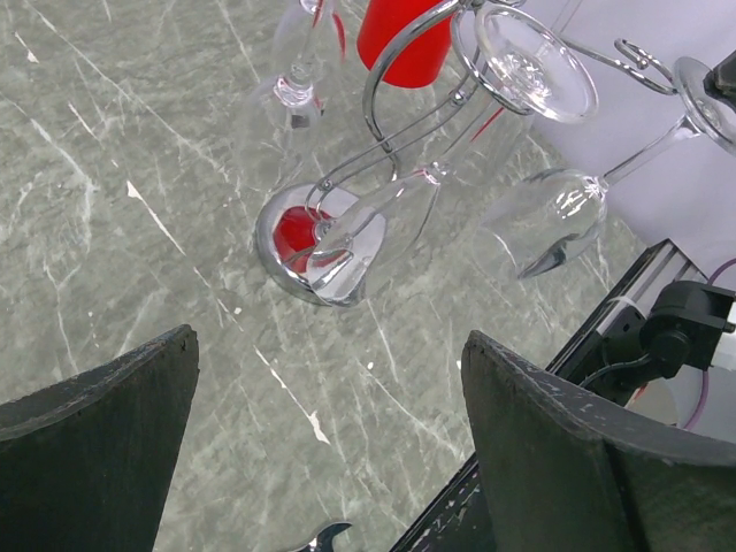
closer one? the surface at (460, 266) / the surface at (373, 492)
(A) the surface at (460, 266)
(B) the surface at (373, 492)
(B)
